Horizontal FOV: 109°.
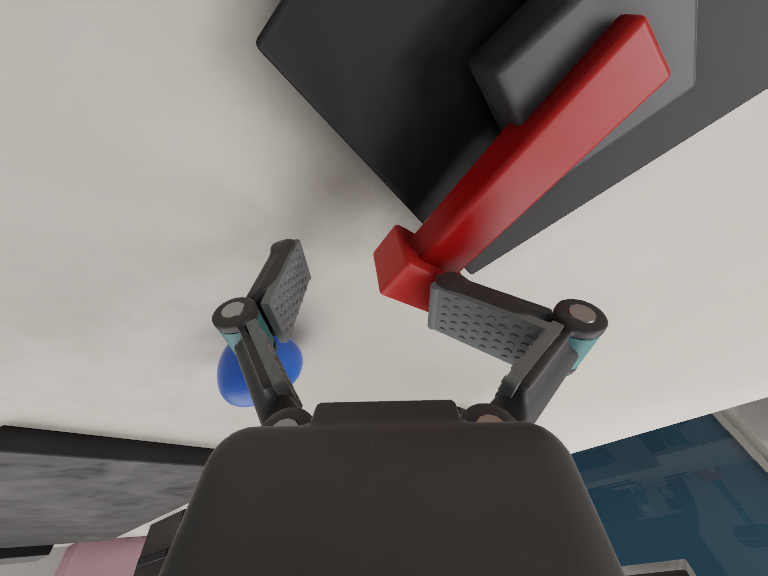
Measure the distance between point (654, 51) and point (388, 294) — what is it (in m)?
0.102

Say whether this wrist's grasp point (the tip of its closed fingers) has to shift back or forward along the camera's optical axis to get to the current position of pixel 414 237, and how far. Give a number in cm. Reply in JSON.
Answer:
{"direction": "back", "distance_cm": 1.8}

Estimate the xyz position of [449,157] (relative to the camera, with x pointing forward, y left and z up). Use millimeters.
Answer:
(116, -27, 55)

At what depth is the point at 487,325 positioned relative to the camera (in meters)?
0.098

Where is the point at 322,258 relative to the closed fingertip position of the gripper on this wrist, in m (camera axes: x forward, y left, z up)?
(0.034, 0.039, 0.005)

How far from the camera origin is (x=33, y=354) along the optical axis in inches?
7.70

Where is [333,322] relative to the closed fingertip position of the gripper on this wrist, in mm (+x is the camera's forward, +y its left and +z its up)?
(80, 41, -40)

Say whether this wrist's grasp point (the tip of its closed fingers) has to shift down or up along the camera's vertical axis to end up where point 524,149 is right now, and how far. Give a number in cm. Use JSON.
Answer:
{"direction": "up", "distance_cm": 2.9}

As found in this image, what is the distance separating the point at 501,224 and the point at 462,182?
21mm

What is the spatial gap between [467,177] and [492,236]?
0.024 m

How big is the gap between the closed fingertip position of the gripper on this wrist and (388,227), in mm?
33

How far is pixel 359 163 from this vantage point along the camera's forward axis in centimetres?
13.2

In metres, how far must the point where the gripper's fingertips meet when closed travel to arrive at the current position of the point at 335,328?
0.105

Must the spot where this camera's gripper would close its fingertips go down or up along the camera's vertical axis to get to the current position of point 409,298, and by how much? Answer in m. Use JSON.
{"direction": "down", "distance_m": 0.017}

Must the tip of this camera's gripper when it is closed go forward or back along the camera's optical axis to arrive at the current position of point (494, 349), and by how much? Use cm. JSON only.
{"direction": "back", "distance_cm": 3.3}

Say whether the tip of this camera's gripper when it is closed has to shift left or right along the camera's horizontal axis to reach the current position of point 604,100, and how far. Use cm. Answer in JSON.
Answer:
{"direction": "right", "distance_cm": 6.0}

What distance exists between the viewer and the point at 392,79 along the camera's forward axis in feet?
0.310

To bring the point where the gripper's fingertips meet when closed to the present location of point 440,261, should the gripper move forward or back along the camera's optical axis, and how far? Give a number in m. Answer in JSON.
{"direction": "back", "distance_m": 0.023}

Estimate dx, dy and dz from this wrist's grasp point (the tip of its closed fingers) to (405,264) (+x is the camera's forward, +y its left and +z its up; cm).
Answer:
(-3.2, -0.6, -0.4)

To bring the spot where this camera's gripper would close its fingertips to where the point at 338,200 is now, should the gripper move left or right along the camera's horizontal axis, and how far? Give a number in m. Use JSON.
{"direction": "left", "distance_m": 0.025}
